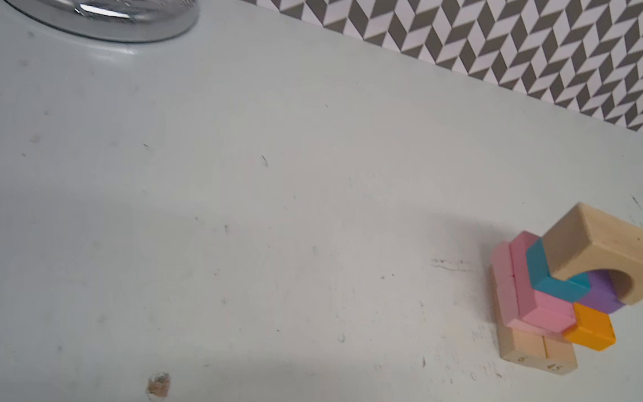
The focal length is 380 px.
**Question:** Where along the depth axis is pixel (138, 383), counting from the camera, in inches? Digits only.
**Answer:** 6.4

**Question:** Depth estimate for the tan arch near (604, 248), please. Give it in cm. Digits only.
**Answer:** 19.5

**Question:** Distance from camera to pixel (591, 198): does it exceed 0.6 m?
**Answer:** No

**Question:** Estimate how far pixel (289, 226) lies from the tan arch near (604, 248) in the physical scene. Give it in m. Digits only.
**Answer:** 0.181

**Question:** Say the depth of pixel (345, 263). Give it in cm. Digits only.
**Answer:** 24.5

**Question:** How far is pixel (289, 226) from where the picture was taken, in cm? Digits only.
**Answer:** 25.2

